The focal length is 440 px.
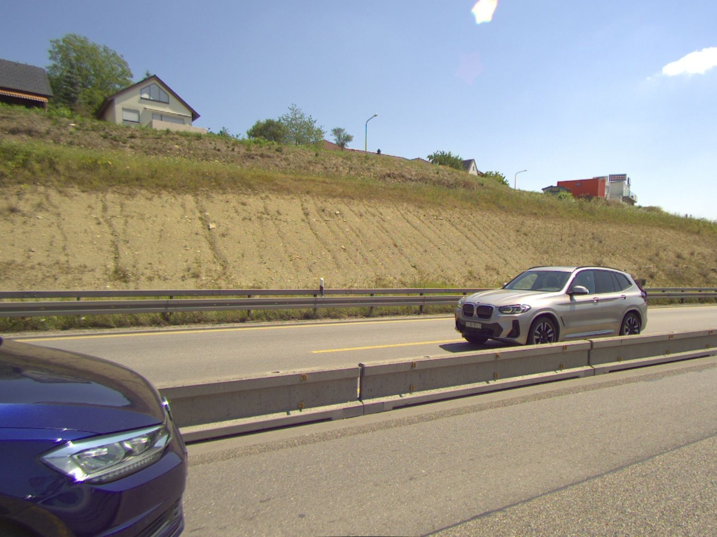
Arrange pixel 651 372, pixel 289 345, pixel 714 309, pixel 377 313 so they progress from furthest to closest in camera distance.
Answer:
pixel 714 309 → pixel 377 313 → pixel 289 345 → pixel 651 372

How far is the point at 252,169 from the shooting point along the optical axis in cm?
2494

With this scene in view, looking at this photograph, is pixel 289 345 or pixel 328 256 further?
pixel 328 256

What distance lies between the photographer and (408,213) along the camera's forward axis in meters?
26.7

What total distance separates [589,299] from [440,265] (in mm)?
13763

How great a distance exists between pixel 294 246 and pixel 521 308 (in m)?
12.9

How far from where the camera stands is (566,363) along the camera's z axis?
21.0ft

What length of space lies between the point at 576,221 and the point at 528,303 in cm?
3233

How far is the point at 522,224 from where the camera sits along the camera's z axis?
31.8m

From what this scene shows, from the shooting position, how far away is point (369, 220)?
24.2 m

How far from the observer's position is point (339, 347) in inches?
324

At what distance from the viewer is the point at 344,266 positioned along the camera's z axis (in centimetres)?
1957

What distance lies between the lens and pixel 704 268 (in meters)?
35.8

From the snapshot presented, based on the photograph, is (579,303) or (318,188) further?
(318,188)

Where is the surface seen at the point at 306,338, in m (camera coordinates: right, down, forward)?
(-1.09, 1.41, 9.32)

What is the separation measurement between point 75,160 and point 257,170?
28.4ft

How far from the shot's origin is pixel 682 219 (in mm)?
51177

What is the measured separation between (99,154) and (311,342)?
54.0 ft

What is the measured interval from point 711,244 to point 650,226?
7936 mm

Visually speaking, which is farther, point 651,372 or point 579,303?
point 579,303

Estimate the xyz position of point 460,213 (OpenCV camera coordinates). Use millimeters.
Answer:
(6797, -3531, 29385)

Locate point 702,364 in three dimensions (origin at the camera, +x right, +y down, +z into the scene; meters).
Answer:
(5.70, 1.54, 7.15)

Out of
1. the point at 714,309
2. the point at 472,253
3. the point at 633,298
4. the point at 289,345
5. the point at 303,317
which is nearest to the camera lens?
the point at 289,345
